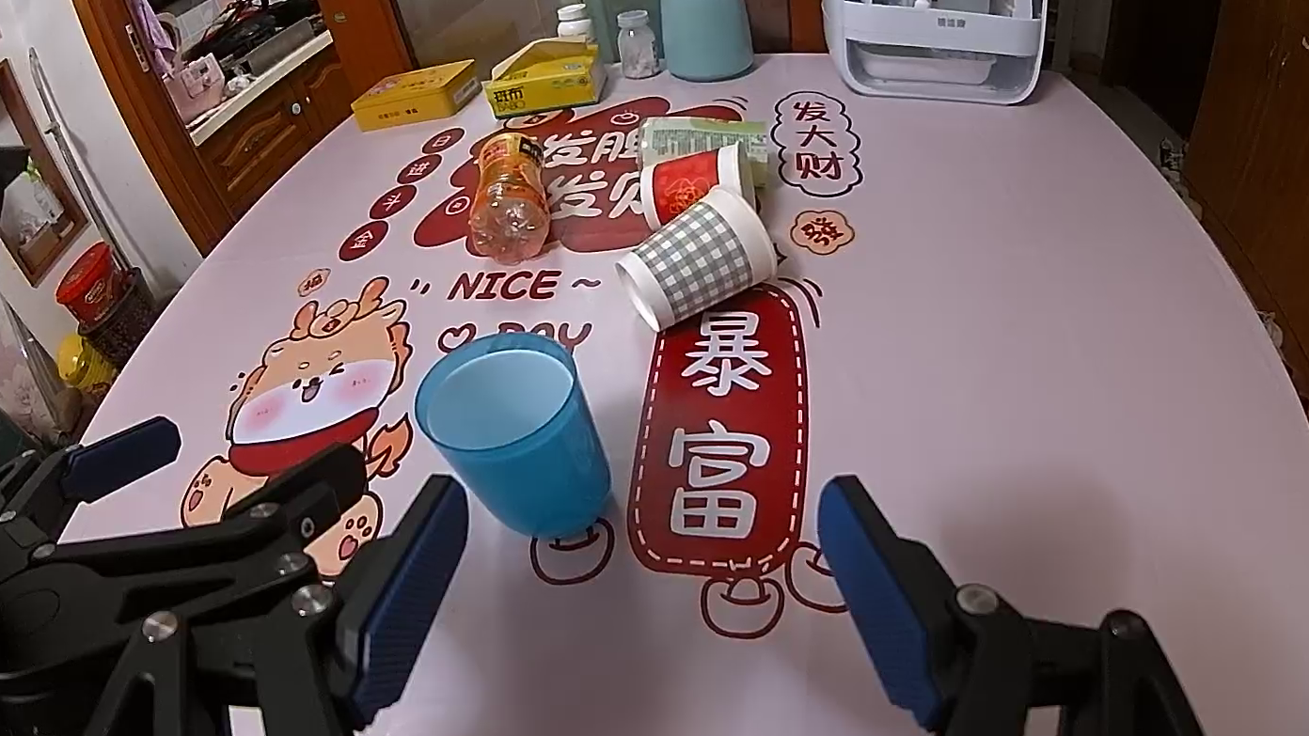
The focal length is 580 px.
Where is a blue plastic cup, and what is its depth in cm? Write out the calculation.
Position in the image: (501, 405)
Endpoints: (448, 461), (591, 414)
Size in the image = sqrt((591 - 448)^2 + (461 - 414)^2) = 151 px
Actual size ≈ 6.3 cm
Distance from the camera = focal length * actual size / size in the image = 580 * 6.3 / 151 = 24.2 cm
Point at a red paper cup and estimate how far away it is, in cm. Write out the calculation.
Position in the image: (674, 184)
Endpoints: (642, 198), (750, 173)
Size in the image = sqrt((750 - 642)^2 + (198 - 173)^2) = 111 px
Actual size ≈ 8.1 cm
Distance from the camera = focal length * actual size / size in the image = 580 * 8.1 / 111 = 42.3 cm
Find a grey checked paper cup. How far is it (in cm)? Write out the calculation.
Position in the image: (711, 253)
Endpoints: (672, 221), (720, 301)
Size in the image = sqrt((720 - 672)^2 + (301 - 221)^2) = 93 px
Actual size ≈ 5.8 cm
Distance from the camera = focal length * actual size / size in the image = 580 * 5.8 / 93 = 36.2 cm
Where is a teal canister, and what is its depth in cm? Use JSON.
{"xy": [705, 23], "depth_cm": 60.1}
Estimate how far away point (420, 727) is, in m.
0.217
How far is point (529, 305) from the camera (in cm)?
41.6
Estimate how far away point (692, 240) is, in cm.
34.4
